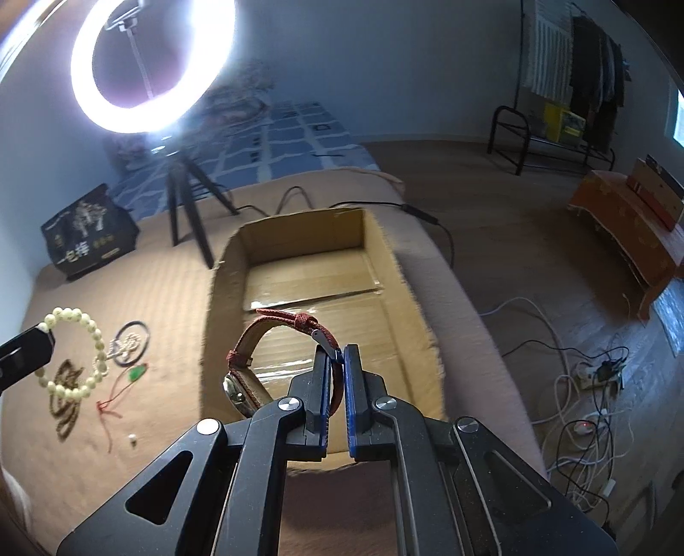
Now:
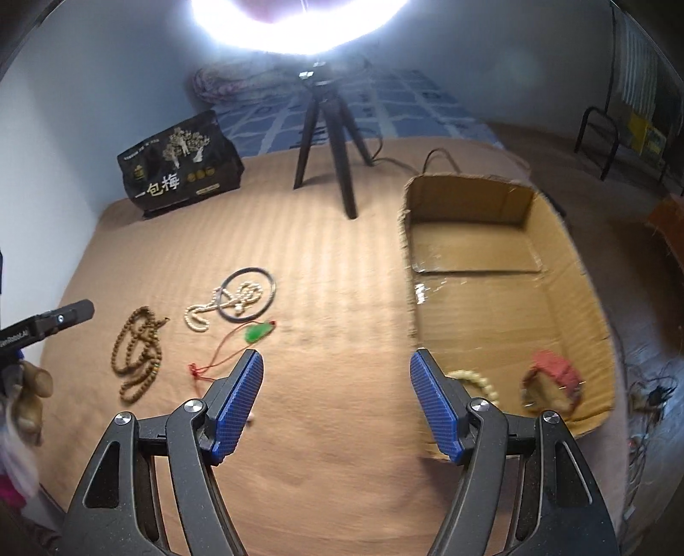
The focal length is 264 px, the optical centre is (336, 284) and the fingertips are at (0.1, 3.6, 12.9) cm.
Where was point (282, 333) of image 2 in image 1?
[151, 372]
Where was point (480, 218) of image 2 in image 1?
[316, 249]
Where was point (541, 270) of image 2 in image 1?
[377, 287]
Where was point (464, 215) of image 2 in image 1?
[299, 249]
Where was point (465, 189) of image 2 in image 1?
[291, 226]
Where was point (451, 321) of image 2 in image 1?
[272, 351]
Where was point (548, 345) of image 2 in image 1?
[380, 361]
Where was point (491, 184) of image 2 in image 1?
[314, 216]
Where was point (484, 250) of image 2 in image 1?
[318, 279]
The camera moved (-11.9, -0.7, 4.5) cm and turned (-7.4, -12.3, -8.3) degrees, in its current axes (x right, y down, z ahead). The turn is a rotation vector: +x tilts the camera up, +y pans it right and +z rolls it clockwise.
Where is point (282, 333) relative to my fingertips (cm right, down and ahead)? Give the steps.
Match in image 1: (151, 372)
Lens distortion: too large to triangulate
Depth by eye ≈ 24.7 cm
Right of the camera ≈ -5.2 cm
Down from the camera ≈ 4.7 cm
From the fingertips = (right, down, depth) - fingertips = (-5.2, 4.7, 24.7) - (0.1, 3.6, 12.9) = (-5.3, 1.1, 11.8) cm
Between the fingers? no
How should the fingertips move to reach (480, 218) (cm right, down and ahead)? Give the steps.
Match in image 1: (316, 249)
Lens distortion: too large to triangulate
Depth by eye ≈ 27.8 cm
Right of the camera ≈ 17.4 cm
Down from the camera ≈ -7.9 cm
From the fingertips = (right, down, depth) - fingertips = (17.4, -7.9, 27.8) - (0.1, 3.6, 12.9) = (17.3, -11.5, 14.9) cm
Between the fingers? no
